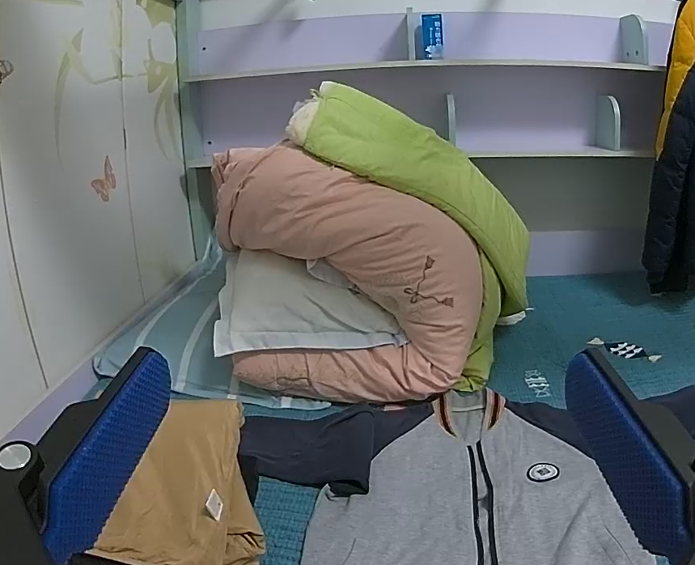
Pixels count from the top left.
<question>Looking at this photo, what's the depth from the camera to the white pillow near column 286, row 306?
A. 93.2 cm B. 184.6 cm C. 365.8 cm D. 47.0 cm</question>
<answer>A</answer>
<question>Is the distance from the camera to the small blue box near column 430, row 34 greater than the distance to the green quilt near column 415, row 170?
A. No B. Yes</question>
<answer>B</answer>
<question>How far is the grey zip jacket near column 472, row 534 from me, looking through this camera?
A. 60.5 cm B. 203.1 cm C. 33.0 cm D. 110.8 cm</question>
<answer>A</answer>
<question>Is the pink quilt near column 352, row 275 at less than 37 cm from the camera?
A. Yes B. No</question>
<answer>B</answer>
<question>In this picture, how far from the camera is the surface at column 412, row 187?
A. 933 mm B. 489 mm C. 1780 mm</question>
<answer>A</answer>
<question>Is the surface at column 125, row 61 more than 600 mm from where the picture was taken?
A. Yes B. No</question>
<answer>A</answer>
